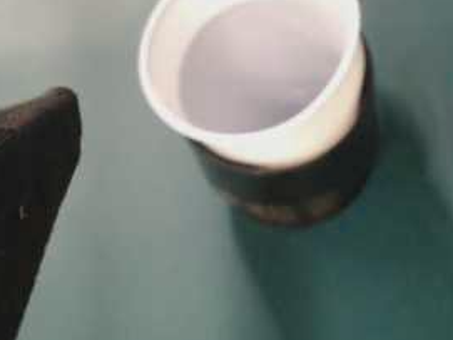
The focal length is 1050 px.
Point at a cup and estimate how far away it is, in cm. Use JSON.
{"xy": [254, 64], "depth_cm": 39.6}
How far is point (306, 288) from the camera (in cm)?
40.1
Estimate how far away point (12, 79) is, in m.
0.459
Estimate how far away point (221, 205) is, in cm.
42.1
